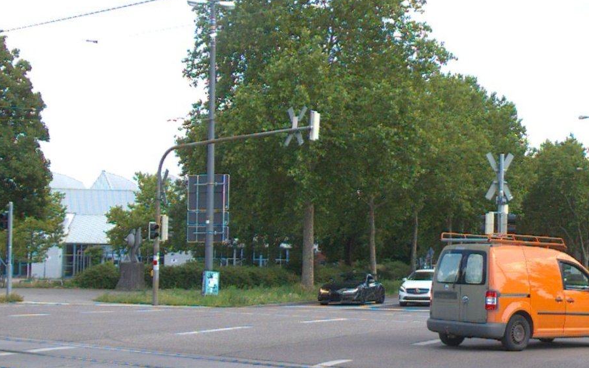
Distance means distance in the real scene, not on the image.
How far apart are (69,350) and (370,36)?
35.6 meters

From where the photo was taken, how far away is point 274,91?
45478 mm

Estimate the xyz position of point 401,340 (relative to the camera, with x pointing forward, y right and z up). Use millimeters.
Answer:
(19909, 2034, -2847)

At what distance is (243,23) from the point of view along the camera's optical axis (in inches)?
1895

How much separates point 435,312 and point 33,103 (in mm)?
43564

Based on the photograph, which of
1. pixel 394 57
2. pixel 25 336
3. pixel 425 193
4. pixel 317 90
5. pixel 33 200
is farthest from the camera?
pixel 425 193

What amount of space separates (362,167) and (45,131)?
19.1 metres

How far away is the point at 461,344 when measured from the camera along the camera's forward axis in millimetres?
19001

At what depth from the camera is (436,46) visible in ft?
168

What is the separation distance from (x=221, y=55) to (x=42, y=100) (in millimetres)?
11488

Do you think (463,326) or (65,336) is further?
(65,336)

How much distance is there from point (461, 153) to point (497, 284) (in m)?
44.9

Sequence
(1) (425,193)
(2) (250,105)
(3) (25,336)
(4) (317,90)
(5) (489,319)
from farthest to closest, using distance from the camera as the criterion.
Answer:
(1) (425,193) > (4) (317,90) > (2) (250,105) > (3) (25,336) > (5) (489,319)

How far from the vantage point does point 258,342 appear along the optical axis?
63.2ft

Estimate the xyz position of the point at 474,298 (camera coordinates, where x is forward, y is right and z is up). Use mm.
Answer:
(17514, 3028, -1830)

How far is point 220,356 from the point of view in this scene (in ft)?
55.6

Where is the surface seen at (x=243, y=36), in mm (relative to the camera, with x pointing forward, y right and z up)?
(48646, -2288, 6373)

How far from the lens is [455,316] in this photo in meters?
17.8

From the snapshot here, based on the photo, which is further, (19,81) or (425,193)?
(425,193)

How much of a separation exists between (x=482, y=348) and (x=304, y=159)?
93.8ft

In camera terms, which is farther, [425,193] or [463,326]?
[425,193]

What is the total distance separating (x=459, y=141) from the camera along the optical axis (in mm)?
64856

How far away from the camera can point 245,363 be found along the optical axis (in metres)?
15.7
